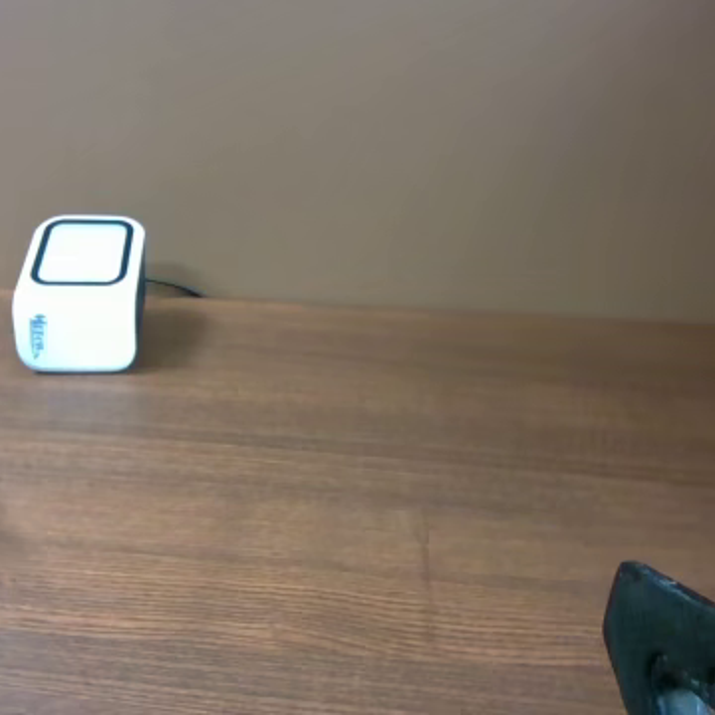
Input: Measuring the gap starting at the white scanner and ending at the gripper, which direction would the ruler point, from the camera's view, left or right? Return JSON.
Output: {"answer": "right"}
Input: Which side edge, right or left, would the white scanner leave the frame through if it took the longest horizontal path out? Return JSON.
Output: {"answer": "right"}
